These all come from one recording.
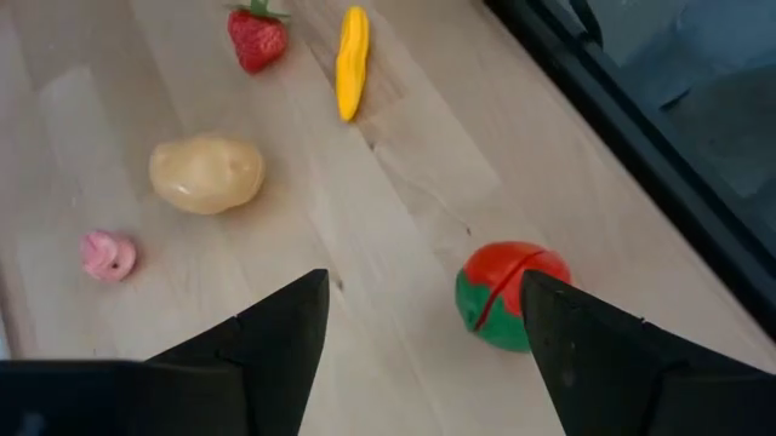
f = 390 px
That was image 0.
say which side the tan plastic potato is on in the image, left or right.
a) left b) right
a)
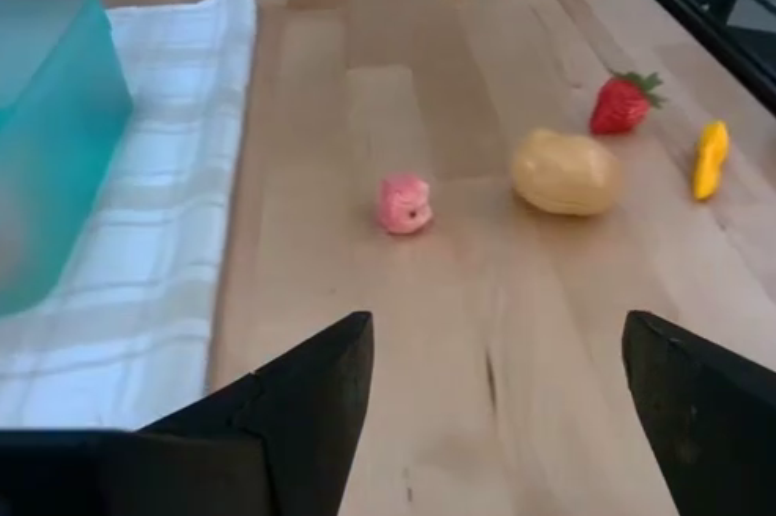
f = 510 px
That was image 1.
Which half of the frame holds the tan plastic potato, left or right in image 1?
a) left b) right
b)
